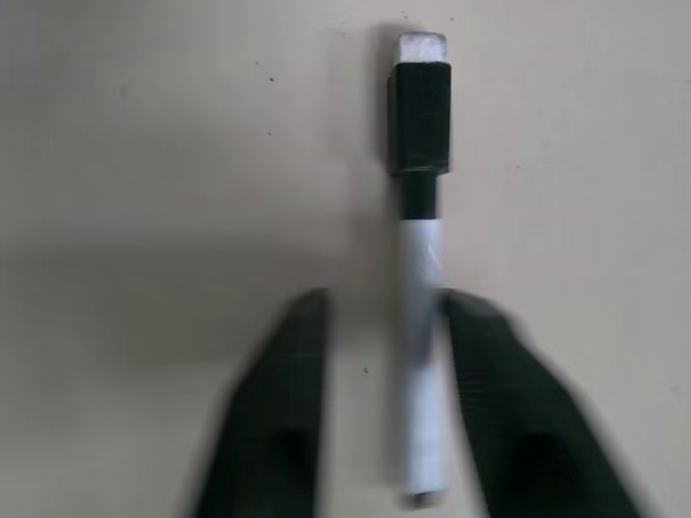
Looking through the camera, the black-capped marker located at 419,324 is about 0.104 meters away.
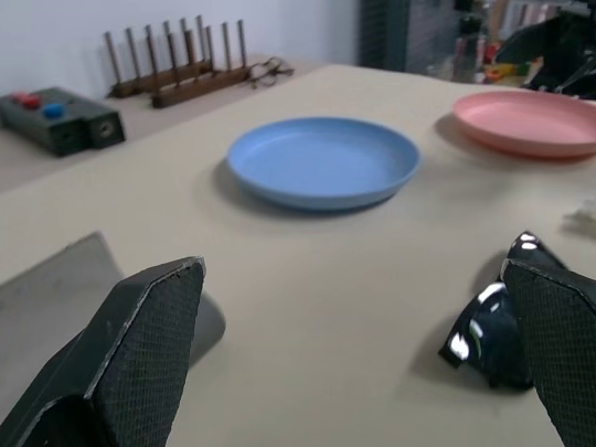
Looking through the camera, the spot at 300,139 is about 0.496 meters away.
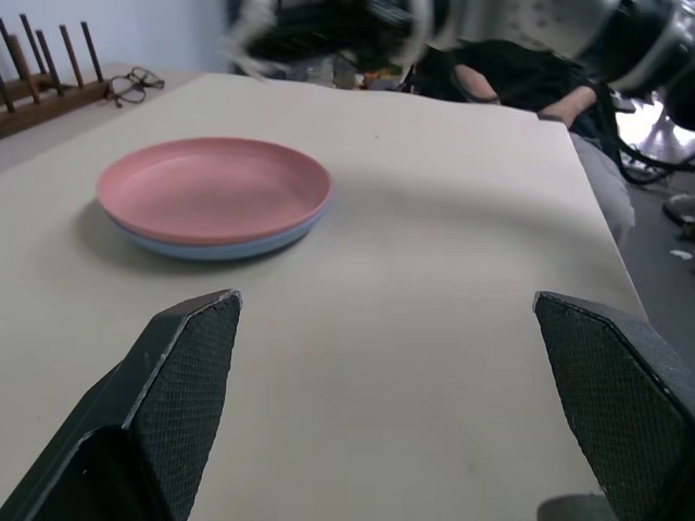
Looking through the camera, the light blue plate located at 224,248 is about 0.295 meters away.
